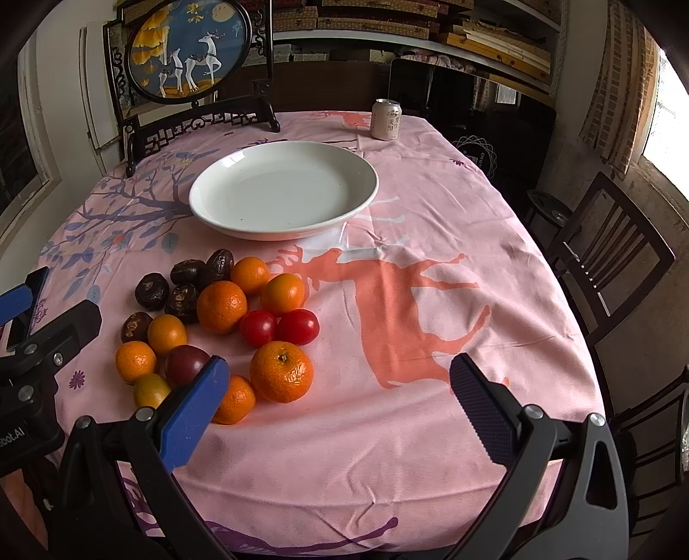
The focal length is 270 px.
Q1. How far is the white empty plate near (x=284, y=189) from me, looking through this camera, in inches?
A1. approx. 14.0 inches

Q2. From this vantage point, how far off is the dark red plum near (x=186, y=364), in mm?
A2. approx. 161 millimeters

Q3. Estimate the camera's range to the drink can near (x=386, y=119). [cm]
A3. approx. 49.0 centimeters

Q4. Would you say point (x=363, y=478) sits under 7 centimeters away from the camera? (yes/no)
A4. no

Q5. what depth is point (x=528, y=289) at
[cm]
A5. approx. 25.3 centimeters

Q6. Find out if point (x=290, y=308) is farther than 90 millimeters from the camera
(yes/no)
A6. yes

